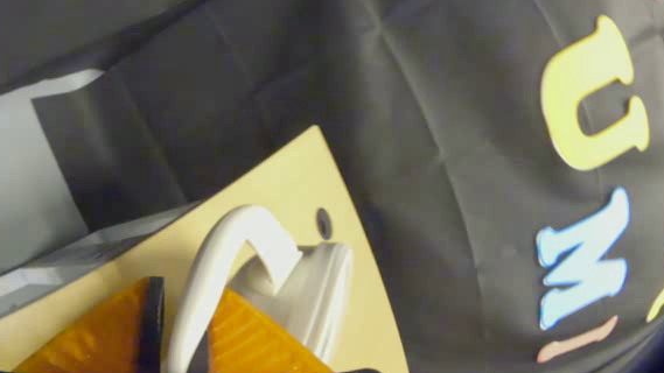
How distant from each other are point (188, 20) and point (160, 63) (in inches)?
7.71

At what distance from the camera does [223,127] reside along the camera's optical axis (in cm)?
110.0

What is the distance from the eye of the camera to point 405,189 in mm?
965

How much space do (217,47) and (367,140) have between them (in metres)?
0.538

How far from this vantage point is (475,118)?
88.2 cm

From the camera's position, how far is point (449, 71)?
85.8cm

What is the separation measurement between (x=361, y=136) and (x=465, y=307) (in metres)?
0.663

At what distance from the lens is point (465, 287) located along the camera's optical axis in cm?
101.8

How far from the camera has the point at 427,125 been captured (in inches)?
35.85

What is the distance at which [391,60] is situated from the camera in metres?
0.875

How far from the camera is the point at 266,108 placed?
1039mm

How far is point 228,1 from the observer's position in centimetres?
93.6

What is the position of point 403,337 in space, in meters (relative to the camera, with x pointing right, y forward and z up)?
(0.274, 1.109, -0.539)

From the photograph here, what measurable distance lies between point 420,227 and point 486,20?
0.603 m

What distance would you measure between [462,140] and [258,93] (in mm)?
591

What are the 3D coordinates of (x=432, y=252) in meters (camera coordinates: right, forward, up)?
(0.289, 1.003, -0.207)

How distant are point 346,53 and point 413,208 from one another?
475 millimetres

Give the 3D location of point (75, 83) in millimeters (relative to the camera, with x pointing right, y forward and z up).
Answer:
(-939, 1094, 430)
